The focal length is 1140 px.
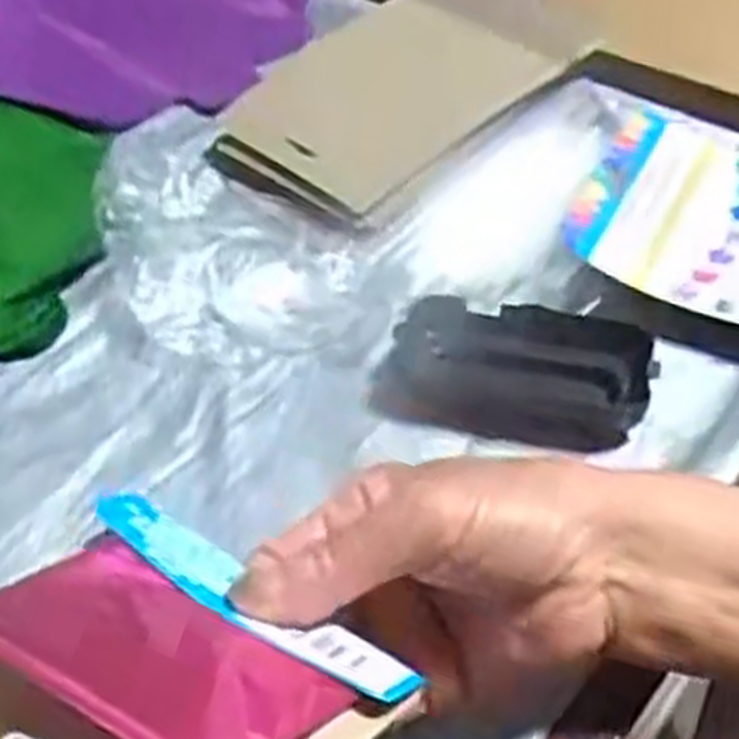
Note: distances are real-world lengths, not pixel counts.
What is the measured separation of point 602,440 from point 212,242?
20.9cm

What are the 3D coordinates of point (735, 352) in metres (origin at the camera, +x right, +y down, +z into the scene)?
(0.164, -0.007, 0.507)

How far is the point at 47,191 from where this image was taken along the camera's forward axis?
2.039ft

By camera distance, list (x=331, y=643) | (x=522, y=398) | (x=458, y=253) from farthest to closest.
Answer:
1. (x=458, y=253)
2. (x=522, y=398)
3. (x=331, y=643)

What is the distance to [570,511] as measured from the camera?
0.353 metres

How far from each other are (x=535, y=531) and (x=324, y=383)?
195 mm

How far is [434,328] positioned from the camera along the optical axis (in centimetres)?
50.7

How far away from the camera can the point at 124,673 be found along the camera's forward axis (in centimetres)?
29.7

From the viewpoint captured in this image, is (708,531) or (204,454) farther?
(204,454)

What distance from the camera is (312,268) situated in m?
0.565

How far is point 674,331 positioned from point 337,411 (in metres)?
0.156

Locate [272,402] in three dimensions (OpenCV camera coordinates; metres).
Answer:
(-0.043, 0.015, 0.510)

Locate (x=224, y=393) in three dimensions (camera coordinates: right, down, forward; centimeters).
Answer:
(-6.5, 1.1, 51.3)

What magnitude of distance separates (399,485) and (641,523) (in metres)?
0.077

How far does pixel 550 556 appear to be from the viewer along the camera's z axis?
0.344 metres

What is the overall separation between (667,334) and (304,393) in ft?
0.546

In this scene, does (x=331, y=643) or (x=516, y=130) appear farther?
(x=516, y=130)

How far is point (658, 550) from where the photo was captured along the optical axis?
35.2 centimetres

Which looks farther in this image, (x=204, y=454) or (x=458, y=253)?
(x=458, y=253)

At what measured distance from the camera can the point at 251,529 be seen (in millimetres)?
468

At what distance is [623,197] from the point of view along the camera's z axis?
53.9 cm

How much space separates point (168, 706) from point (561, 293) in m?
0.296

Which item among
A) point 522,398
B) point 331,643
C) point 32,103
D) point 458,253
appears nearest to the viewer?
point 331,643
